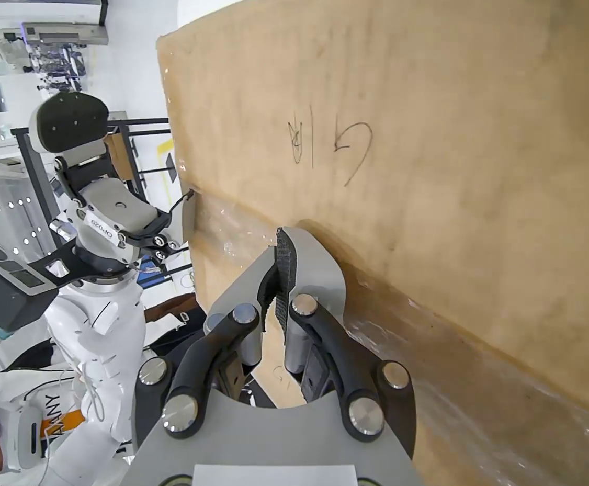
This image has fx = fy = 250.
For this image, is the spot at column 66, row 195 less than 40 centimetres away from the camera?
Yes
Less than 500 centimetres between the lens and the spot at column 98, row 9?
Yes
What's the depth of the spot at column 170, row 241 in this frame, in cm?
21.0 centimetres
